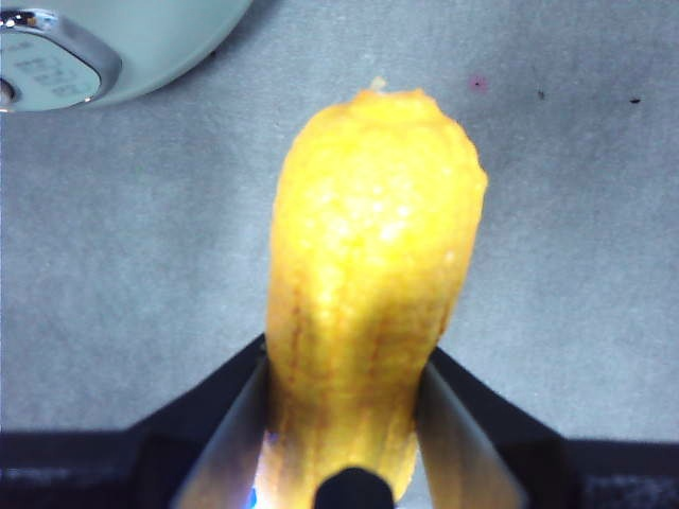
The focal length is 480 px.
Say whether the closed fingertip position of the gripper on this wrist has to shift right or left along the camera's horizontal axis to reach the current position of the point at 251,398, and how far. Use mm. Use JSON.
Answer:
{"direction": "left", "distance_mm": 22}

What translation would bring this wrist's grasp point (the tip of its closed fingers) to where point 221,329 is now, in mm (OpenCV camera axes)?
(-77, 21, 158)

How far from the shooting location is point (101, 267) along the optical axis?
0.977ft

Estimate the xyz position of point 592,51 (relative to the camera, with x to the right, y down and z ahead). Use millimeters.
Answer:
(144, -119, 283)

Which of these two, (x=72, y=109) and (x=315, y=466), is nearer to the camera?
(x=315, y=466)

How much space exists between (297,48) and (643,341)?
0.268m

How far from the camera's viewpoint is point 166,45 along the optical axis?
23.8 centimetres

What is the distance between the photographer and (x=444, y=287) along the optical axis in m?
0.108

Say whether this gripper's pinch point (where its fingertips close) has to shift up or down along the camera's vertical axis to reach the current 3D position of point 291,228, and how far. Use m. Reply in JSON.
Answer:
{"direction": "up", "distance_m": 0.031}

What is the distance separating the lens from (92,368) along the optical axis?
29.6 centimetres

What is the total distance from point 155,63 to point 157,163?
0.070 m

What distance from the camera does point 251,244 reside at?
0.293m

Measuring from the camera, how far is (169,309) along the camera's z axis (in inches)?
11.59

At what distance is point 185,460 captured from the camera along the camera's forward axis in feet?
0.262

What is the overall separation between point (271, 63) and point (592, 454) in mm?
282

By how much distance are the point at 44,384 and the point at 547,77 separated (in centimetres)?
35.8

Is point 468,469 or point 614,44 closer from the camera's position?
point 468,469

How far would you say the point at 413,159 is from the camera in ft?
0.327

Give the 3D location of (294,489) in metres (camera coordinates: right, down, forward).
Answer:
(-0.014, 0.060, 0.123)

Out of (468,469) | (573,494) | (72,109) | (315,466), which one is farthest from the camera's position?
(72,109)

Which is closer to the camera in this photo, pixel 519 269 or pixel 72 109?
pixel 519 269

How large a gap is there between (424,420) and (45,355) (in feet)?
0.900

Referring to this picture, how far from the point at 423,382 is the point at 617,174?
0.739 ft

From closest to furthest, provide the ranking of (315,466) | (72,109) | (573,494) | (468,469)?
(573,494), (468,469), (315,466), (72,109)

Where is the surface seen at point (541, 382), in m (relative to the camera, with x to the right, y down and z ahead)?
(0.113, 0.075, 0.280)

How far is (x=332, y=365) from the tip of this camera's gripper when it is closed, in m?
0.025

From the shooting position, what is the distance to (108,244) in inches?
11.73
